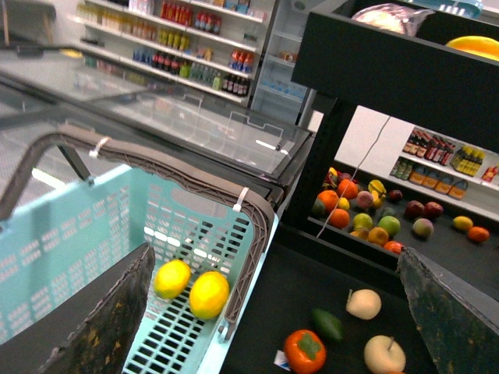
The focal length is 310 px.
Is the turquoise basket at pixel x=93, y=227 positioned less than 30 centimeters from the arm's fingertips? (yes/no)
no

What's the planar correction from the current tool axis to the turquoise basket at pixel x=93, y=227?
left 24.4 centimeters and down 21.5 centimeters

